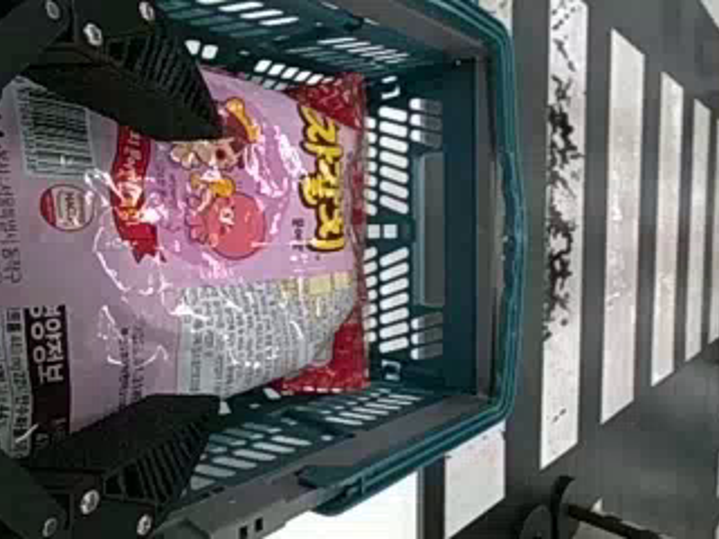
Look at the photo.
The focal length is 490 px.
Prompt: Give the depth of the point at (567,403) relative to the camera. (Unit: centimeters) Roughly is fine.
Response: about 241 cm

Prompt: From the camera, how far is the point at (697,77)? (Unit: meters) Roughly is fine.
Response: about 3.85 m

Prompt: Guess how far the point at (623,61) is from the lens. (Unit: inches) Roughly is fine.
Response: about 106 in

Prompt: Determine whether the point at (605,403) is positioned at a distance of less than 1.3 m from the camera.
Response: no

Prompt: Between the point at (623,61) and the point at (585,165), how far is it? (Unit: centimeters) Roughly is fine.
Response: about 83 cm

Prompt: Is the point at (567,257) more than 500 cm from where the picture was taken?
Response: no

